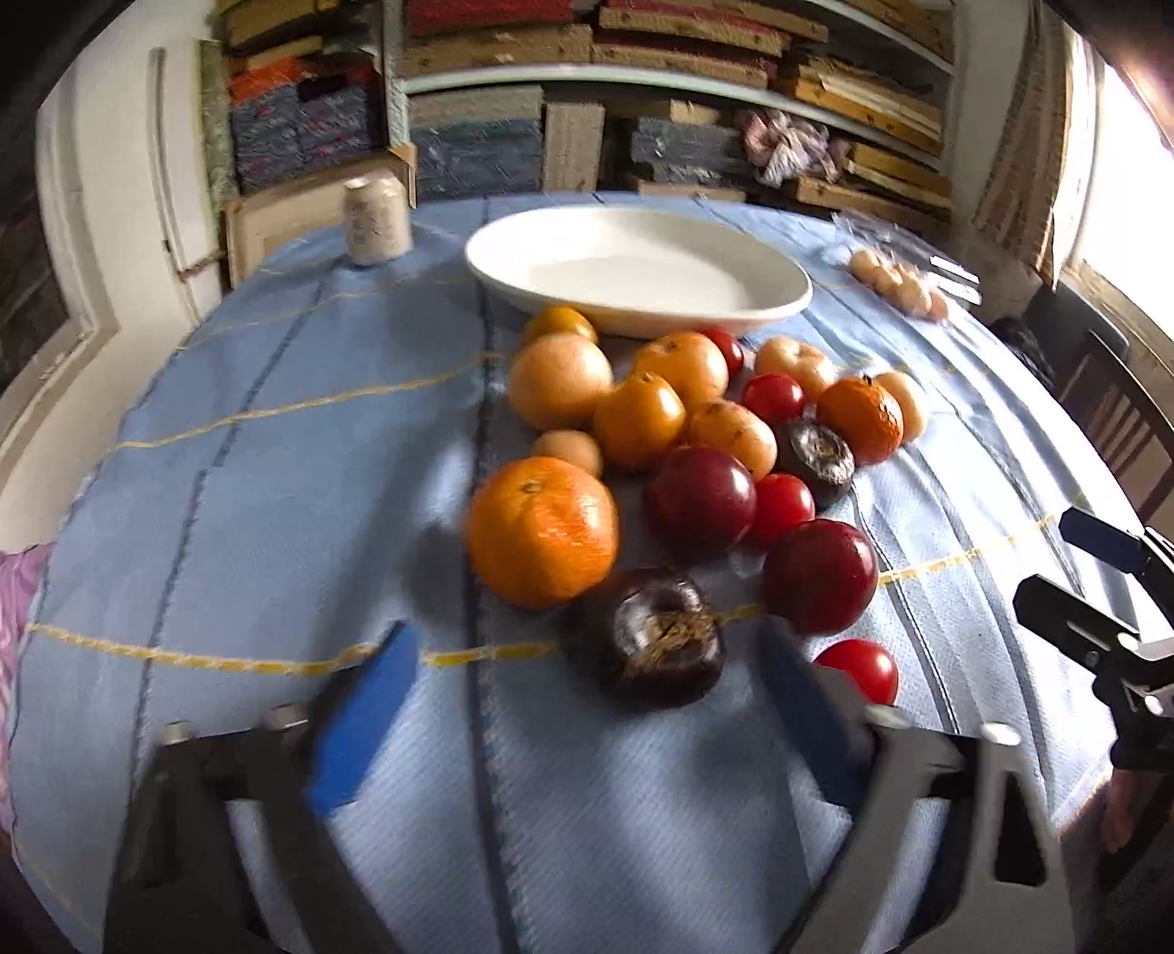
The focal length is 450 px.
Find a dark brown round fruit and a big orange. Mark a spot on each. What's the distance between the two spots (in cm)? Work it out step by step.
Dark brown round fruit: at (646, 634), depth ~ 12.3 cm
Big orange: at (544, 525), depth ~ 12.4 cm
Offset in the image plane ~ 4.2 cm
Depth offset = 12.4 - 12.3 = 0.1 cm
Straight-line distance = sqrt(offset in the image plane**2 + depth offset**2) = sqrt(4.2**2 + 0.1**2) = 4.2 cm
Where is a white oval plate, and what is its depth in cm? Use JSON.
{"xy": [646, 273], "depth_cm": 33.3}
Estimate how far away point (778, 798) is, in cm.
10.5
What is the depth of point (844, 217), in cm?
39.4
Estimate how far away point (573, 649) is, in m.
0.12
